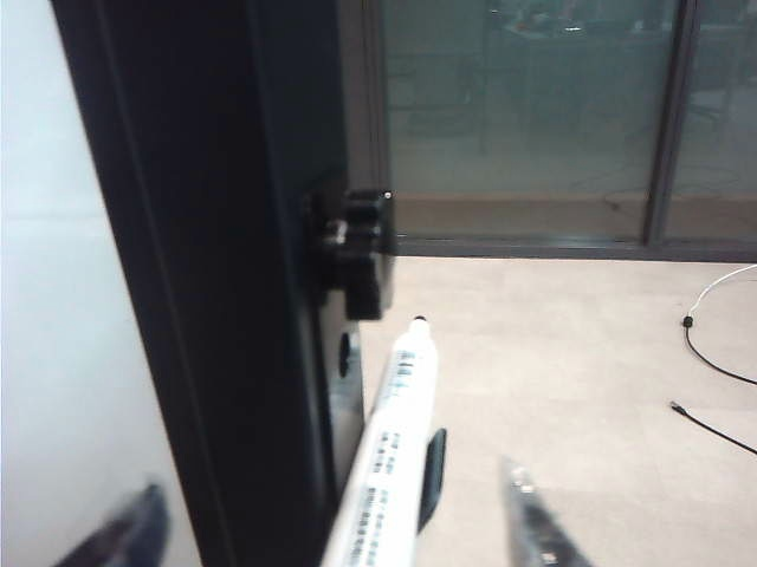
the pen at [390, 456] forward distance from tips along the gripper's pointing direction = 11 millimetres
